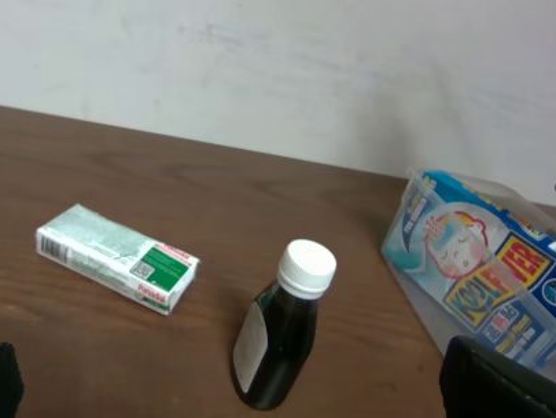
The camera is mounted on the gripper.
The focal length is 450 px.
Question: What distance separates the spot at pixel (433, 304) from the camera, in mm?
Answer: 410

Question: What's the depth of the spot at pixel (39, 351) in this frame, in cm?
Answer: 27.0

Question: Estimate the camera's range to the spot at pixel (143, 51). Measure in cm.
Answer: 53.0

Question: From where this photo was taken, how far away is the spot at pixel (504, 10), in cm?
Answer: 60.5

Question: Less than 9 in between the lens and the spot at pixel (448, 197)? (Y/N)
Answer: N

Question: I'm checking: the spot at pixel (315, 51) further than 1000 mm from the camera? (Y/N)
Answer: N

